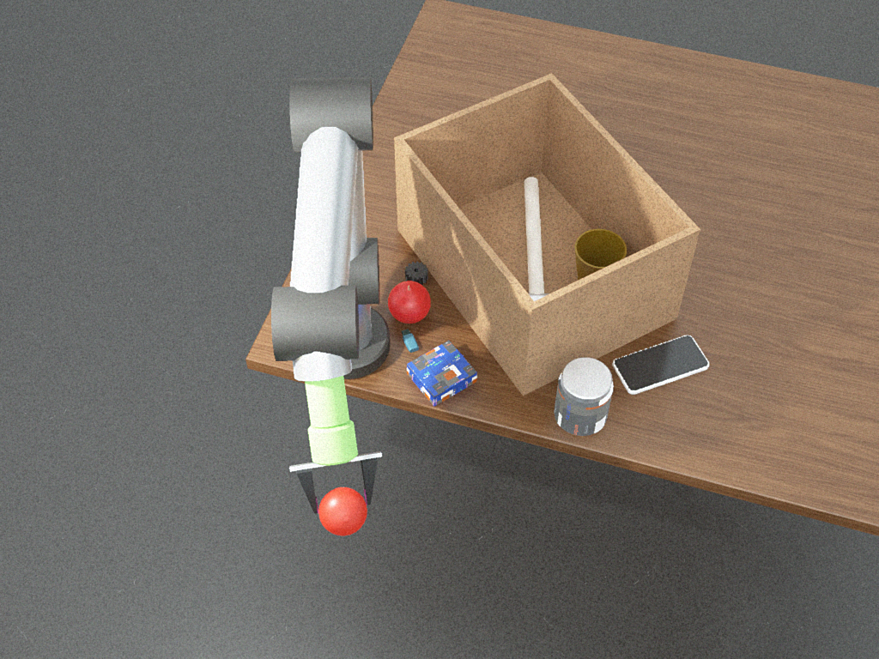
<question>Please tell me the depth of the plug seen at (409, 341) as seen from the camera. A rough figure will do. Use a full sentence.</question>
<answer>Seen from the camera, the plug seen at (409, 341) lies at a depth of 6 ft.</answer>
<question>I want to know how far point (485, 53) is from the camera. A rough figure will do. Use a full sentence.</question>
<answer>In camera coordinates, point (485, 53) has a depth of 8 ft.</answer>
<question>Could you estimate how far the gear seen at (416, 273) is from the camera? A rough figure will do. Use a full sentence.</question>
<answer>Seen from the camera, the gear seen at (416, 273) lies at a depth of 7 ft.</answer>
<question>What's the distance from my viewpoint to the cup seen at (597, 250)? A rough figure will do. Use a full sentence.</question>
<answer>From the lens, the cup seen at (597, 250) is about 7 ft away.</answer>
<question>Give me the direct distance from the gear seen at (416, 273) to point (581, 208). A rough figure will do. Use a full sentence.</question>
<answer>Taking depth into account, the gear seen at (416, 273) and point (581, 208) are 1 ft apart.</answer>
<question>If you measured from the camera, would point (539, 379) or point (238, 622) be closer? Use a full sentence.</question>
<answer>Looking at point (539, 379) and point (238, 622), what sits nearer the lens is point (539, 379).</answer>
